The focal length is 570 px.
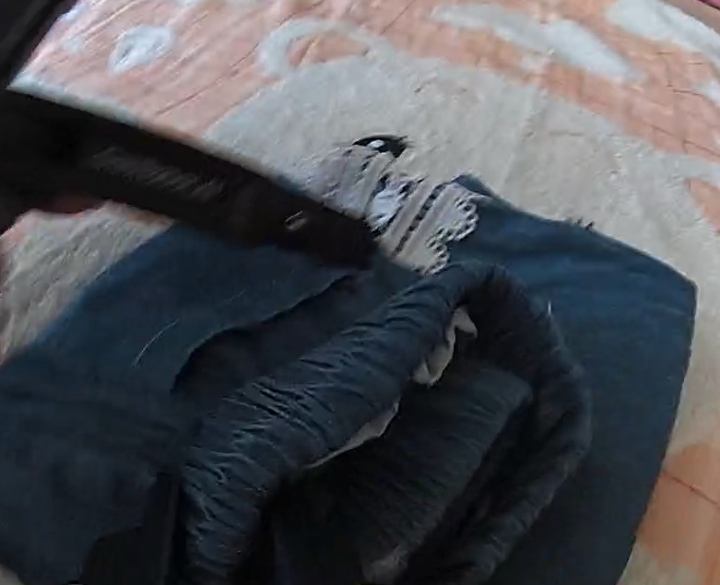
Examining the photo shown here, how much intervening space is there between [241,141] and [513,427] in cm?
22.2

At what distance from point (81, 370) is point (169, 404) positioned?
1.15 inches

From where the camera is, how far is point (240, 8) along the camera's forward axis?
0.433 m

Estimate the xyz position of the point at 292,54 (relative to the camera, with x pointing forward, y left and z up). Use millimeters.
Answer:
(368, 39, 164)

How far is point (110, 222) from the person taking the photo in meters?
0.245

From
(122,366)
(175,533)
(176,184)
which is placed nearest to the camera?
(175,533)

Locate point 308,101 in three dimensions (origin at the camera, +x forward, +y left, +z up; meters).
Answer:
(0.324, 0.026, 0.113)

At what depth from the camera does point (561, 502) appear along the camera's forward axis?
0.469ft

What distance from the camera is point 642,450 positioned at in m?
0.154

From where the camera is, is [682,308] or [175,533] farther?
[682,308]

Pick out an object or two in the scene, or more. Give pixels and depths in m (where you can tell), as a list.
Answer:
- lace (408, 214)
- gathered elastic waistband (365, 379): 0.111 m

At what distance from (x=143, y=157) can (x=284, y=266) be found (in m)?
0.072

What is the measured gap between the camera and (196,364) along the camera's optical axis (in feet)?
0.427

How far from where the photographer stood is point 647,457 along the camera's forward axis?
0.153 metres

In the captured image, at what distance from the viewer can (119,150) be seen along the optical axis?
104 mm

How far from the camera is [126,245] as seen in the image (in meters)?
0.234

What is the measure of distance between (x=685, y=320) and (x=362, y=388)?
0.145 metres

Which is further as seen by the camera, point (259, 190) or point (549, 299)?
point (549, 299)
